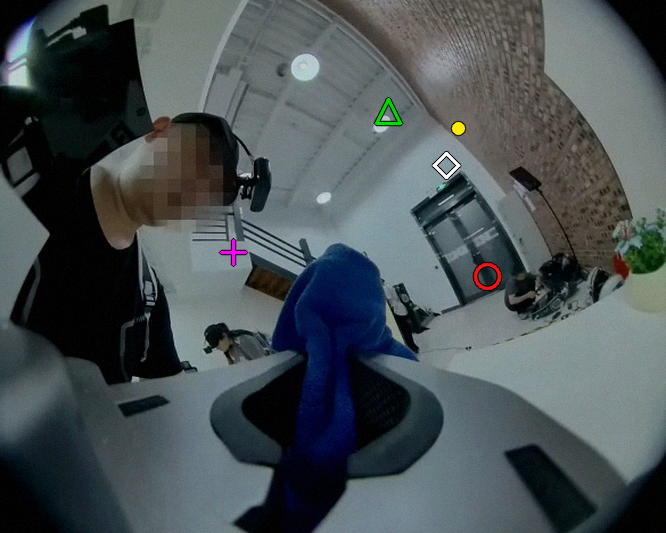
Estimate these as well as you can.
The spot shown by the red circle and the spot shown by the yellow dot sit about 3.69 m from each other.
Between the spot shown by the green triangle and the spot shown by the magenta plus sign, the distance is 6.05 m.
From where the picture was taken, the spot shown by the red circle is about 3.55 m away.
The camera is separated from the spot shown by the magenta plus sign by 3.07 m.
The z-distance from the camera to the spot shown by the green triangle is 4.21 m.
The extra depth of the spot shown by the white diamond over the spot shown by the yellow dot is 1.10 m.
